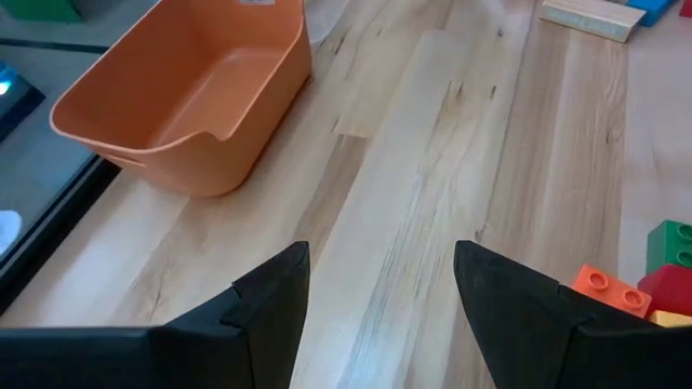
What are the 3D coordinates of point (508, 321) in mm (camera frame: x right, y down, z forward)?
(35, 27, 77)

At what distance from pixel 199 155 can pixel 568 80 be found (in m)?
0.29

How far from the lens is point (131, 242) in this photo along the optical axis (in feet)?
0.93

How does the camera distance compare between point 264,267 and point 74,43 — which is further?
point 74,43

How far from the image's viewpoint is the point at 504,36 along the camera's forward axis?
32.2 cm

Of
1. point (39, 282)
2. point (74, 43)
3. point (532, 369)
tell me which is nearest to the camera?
point (532, 369)

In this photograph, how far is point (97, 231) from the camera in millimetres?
296

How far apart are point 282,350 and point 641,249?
0.739 feet

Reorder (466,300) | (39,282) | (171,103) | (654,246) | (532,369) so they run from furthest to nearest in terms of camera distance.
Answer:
(171,103), (39,282), (654,246), (466,300), (532,369)

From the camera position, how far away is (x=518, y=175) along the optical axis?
24.5 cm

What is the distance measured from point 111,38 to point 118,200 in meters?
2.57

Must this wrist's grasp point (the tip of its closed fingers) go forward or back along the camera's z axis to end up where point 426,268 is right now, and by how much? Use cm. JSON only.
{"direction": "forward", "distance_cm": 11.4}

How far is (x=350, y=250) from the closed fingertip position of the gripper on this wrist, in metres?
0.13

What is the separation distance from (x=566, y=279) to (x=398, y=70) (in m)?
0.22

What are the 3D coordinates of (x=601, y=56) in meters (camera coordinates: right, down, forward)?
(0.208, -0.116, 0.286)

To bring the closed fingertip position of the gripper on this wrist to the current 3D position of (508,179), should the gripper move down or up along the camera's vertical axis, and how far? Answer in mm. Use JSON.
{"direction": "up", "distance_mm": 31}

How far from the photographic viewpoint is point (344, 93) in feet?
1.06

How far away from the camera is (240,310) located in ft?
0.21

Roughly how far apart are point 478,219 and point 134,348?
22.6 cm

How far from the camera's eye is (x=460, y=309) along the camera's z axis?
207mm

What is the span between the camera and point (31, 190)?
1617 mm

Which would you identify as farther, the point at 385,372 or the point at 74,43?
the point at 74,43

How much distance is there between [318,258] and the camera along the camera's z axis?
0.24m

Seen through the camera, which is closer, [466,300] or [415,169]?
[466,300]

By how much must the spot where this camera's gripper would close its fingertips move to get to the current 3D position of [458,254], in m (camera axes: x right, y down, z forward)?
(0.022, -0.002, -0.007)

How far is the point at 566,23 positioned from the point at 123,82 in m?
0.40

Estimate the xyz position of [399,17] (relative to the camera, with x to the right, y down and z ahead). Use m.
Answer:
(0.053, -0.190, 0.368)
